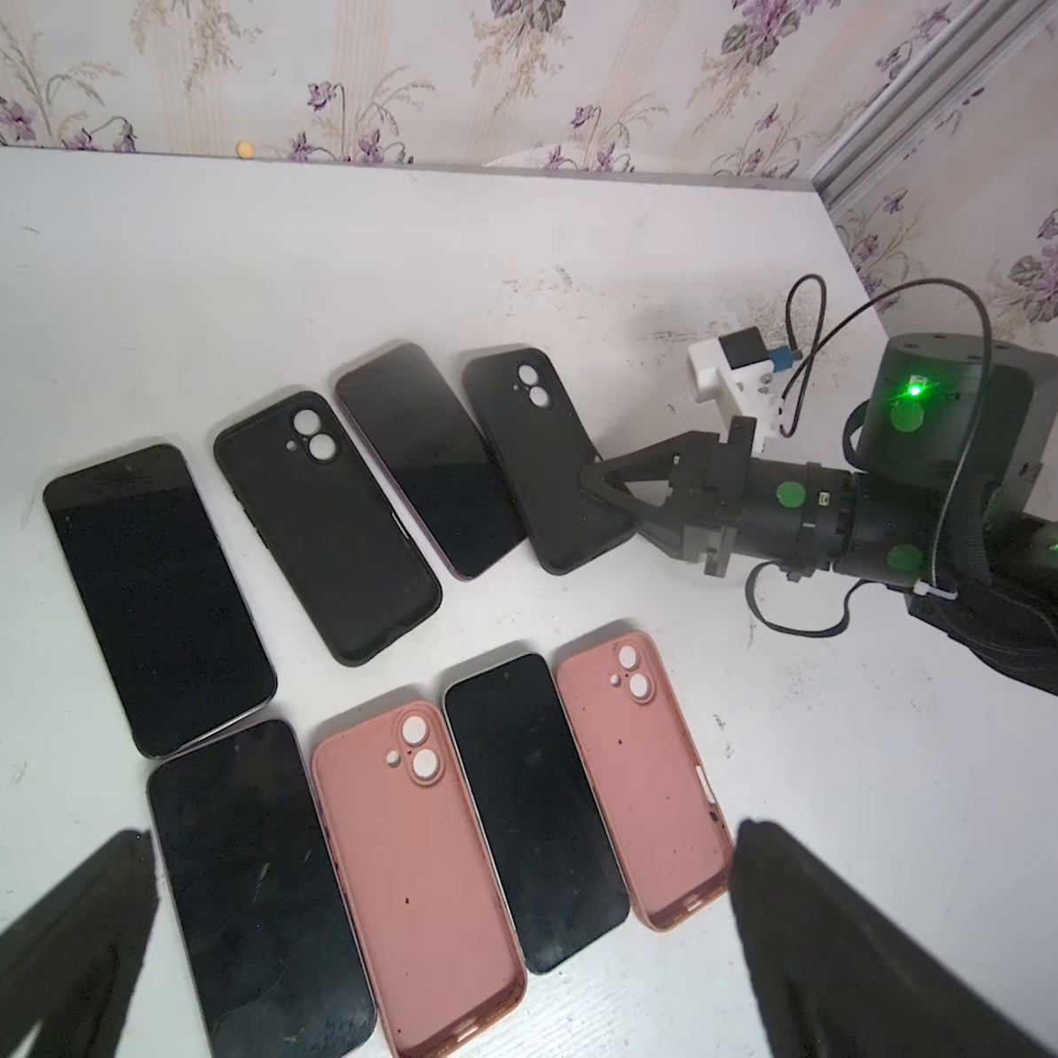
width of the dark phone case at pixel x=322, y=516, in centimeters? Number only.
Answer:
7.3
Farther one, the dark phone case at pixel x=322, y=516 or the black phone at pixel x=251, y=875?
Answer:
dark phone case
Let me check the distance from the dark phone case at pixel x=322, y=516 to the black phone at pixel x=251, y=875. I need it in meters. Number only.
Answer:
0.177
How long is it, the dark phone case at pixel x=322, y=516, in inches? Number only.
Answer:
6.0
